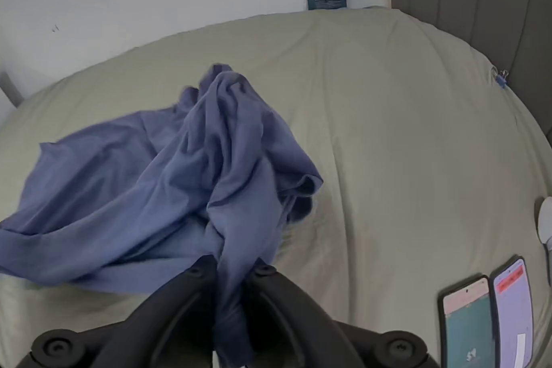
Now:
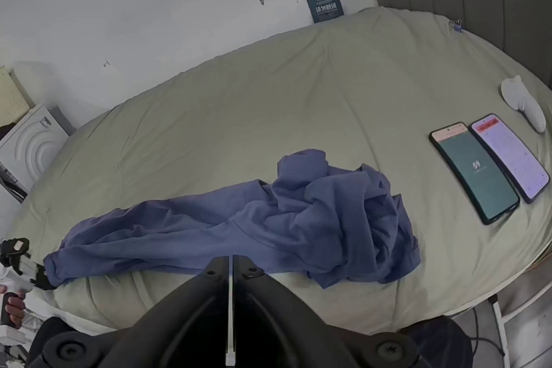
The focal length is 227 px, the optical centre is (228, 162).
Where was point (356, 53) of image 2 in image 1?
[363, 80]
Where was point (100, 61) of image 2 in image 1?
[50, 26]
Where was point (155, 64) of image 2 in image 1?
[108, 33]
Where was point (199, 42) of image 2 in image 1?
[162, 12]
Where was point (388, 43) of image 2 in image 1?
[410, 74]
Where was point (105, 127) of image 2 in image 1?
[41, 111]
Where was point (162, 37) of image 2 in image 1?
[119, 2]
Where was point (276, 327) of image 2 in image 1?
on the gripper
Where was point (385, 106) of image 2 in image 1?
[394, 215]
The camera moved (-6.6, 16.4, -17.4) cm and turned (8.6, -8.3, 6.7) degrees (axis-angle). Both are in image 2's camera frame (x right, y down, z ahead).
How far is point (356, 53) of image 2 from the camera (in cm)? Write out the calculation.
Match in image 1: (363, 80)
Lens distortion: too large to triangulate
Depth ~ 50.1 cm
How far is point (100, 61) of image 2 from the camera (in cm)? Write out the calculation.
Match in image 1: (50, 26)
Lens distortion: too large to triangulate
Depth ~ 119.8 cm
